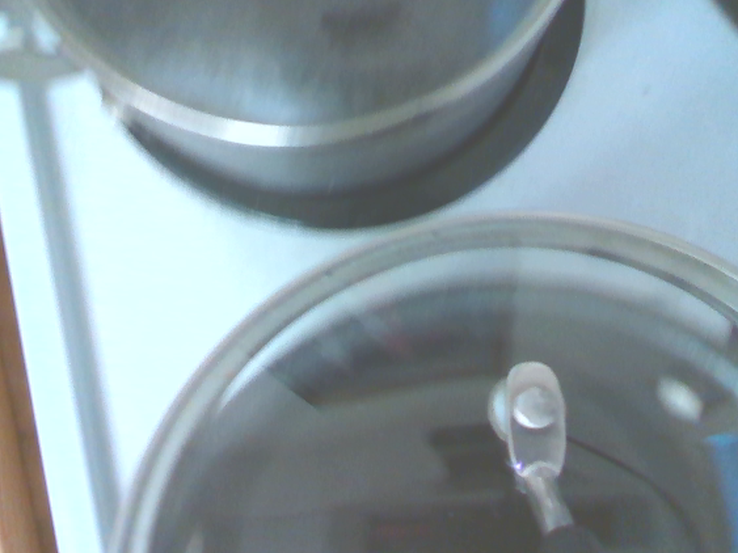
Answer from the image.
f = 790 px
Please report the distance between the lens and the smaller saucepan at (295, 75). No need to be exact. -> 9 in
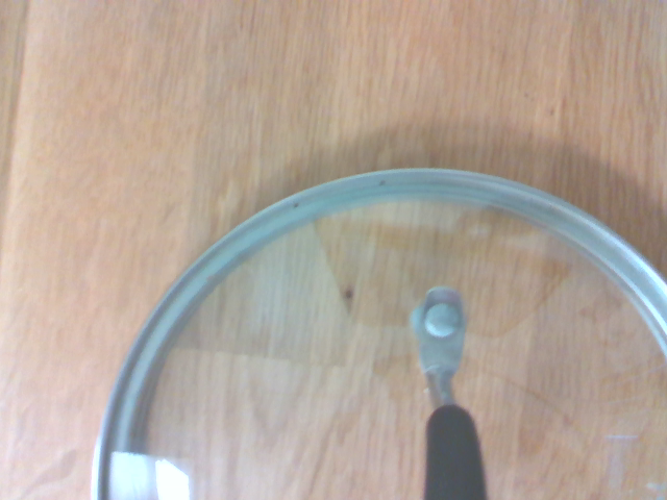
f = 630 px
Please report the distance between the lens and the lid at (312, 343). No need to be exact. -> 7 in
